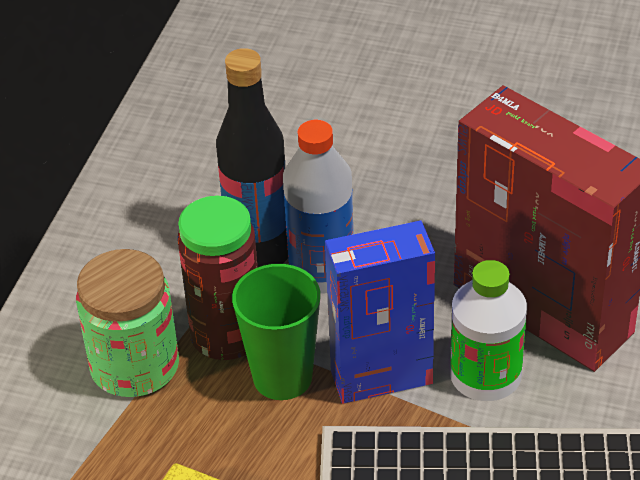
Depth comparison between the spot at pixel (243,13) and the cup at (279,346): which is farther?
the spot at pixel (243,13)
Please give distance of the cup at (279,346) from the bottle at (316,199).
0.14 meters
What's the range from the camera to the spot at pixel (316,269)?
1.59 meters
